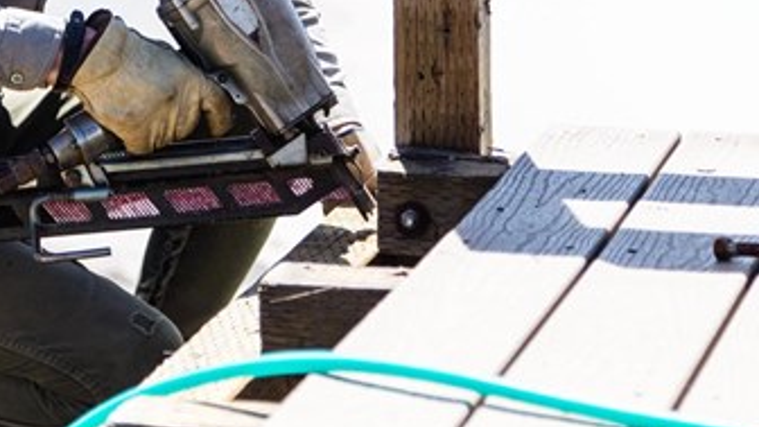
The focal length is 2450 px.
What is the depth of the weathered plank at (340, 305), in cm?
354.1
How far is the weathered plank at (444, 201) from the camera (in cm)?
407.0
